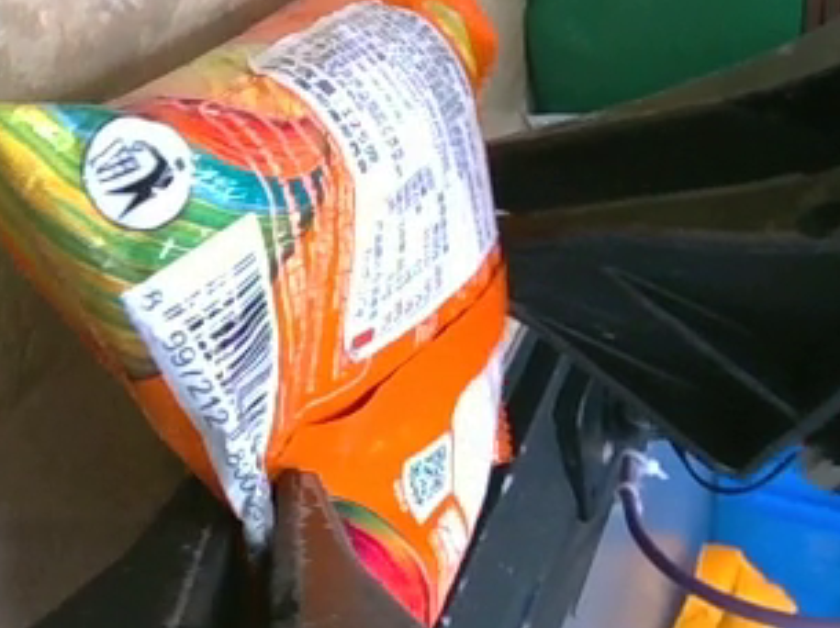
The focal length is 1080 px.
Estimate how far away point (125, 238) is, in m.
0.111
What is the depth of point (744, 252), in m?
0.197
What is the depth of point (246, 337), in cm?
12.2
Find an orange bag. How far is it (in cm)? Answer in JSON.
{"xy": [260, 229], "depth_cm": 12.5}
